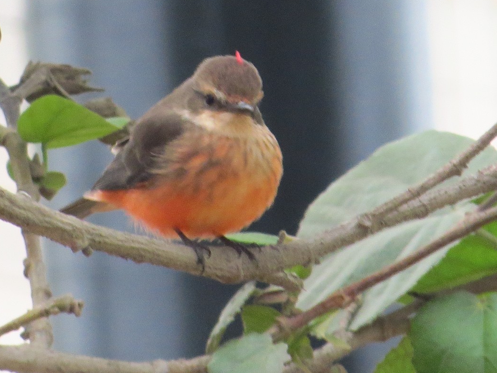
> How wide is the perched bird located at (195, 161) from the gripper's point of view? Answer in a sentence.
The perched bird located at (195, 161) is approximately 64 millimeters in width.
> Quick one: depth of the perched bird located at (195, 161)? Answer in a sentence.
The perched bird located at (195, 161) appears at a camera distance of 462 millimeters.
